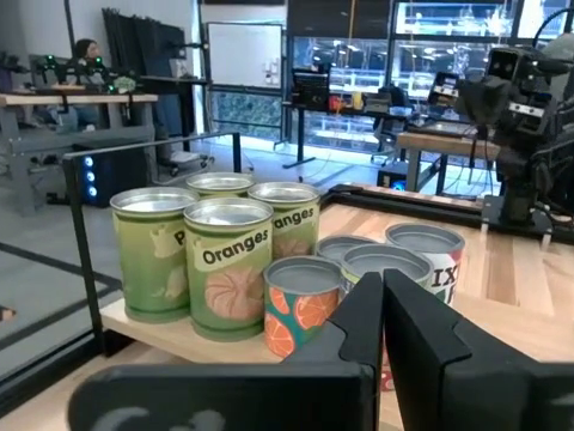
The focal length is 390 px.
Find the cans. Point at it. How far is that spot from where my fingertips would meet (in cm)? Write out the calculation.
Where the fingertips would meet: pixel (380, 287), depth ≈ 11.0 cm
Cans: pixel (234, 262), depth ≈ 28.7 cm
Ahead = object depth - fingertip depth = 28.7 - 11.0 = 17.7 cm
Right of the fingertips ≈ -9.1 cm
Down from the fingertips ≈ 1.3 cm
Straight-line distance = √(ahead² + right² + down²) = √(17.7² + (-9.1)² + 1.3²) = 19.9 cm
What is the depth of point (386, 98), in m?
4.04
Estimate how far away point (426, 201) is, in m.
0.83
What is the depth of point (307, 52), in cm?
450.7
